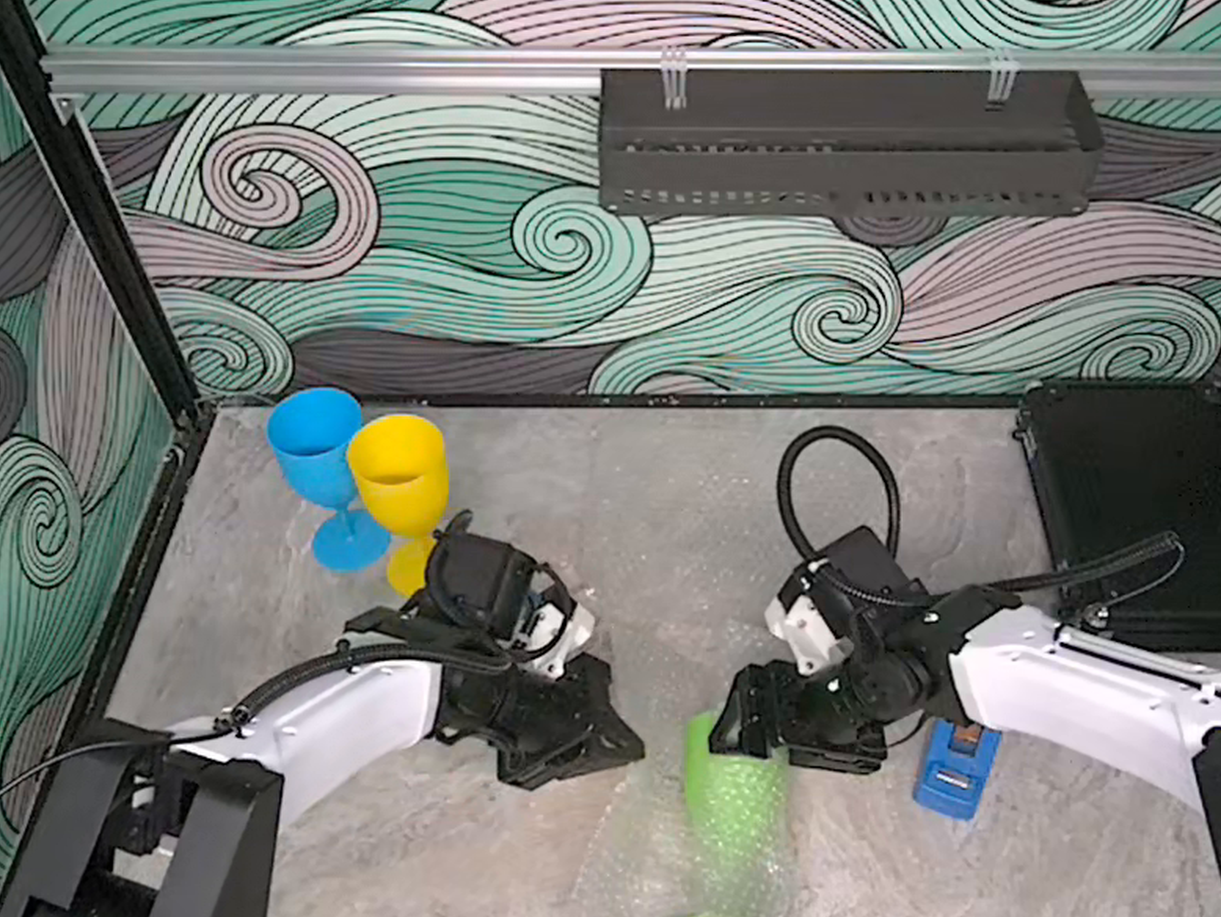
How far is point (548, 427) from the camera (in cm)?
122.5
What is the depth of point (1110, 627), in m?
0.997
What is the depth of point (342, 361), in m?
1.246
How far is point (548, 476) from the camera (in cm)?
118.0
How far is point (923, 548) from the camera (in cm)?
112.3
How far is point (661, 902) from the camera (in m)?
0.886
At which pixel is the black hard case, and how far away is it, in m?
(1166, 531), 0.632 m
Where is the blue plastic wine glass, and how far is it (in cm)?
(308, 427), 99.2 cm
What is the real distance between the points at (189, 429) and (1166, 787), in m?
1.077
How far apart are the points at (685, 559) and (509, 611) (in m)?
0.337
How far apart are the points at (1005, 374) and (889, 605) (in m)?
0.590
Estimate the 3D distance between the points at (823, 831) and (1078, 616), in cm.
30.4
